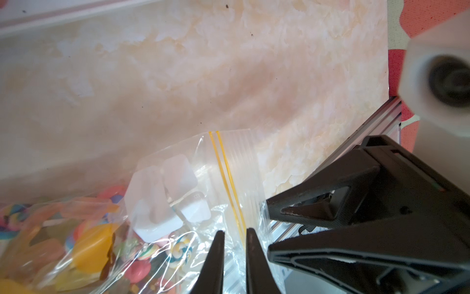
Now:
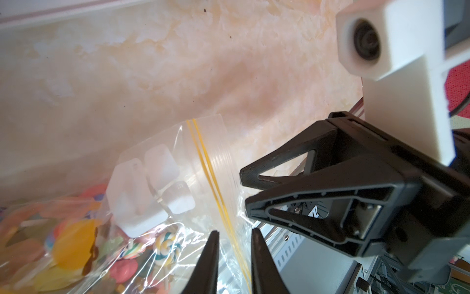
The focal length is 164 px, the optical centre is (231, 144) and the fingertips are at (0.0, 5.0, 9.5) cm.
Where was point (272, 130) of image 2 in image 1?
[289, 133]
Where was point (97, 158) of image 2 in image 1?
[114, 158]
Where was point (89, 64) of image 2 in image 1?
[109, 63]
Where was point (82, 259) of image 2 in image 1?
[99, 262]
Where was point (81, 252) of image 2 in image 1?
[99, 256]
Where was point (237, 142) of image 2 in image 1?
[252, 145]
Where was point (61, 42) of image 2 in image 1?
[83, 40]
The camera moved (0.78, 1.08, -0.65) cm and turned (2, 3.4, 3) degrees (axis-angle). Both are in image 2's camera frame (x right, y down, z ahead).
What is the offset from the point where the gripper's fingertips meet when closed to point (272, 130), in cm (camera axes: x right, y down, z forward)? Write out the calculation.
Match in image 1: (289, 133)
Lens distortion: small
Corrected for the turn = (289, 133) rotated by (-2, -3.4, -3) degrees = (278, 136)
Disparity in x = 278 - 272 = 6 px, too small to triangulate
Estimated depth ≈ 25.9 cm
Right of the camera = (x - centre x) * depth / focal length = (272 - 231) * 25.9 / 164 = 6.5 cm
Down from the camera = (y - centre y) * depth / focal length = (130 - 144) * 25.9 / 164 = -2.2 cm
Offset = (right, down, depth) - fingertips = (6.5, -2.2, 25.9) - (0.0, 5.0, 9.5) = (6.5, -7.2, 16.4) cm
Is that point where the fingertips would close? no
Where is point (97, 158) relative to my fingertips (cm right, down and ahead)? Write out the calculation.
Match in image 1: (114, 158)
Lens distortion: small
Corrected for the turn = (114, 158) rotated by (-2, -3.4, -3) degrees = (99, 171)
Disparity in y = 171 - 158 = 13 px
Pixels from centre = 171 - 144 = 27 px
Depth = (focal length * move down - pixels from centre * move ahead) / disparity = (164 * 1.08 - 27 * (-0.65)) / 13 = (177.12 - (-17.55)) / 13 = 194.67 / 13 = 15.0 cm
Right of the camera = (x - centre x) * depth / focal length = (97 - 231) * 15.0 / 164 = -12.3 cm
Down from the camera = (y - centre y) * depth / focal length = (158 - 144) * 15.0 / 164 = 1.3 cm
Offset = (right, down, depth) - fingertips = (-12.3, 1.3, 15.0) - (0.0, 5.0, 9.5) = (-12.3, -3.7, 5.5) cm
Is that point where the fingertips would close? no
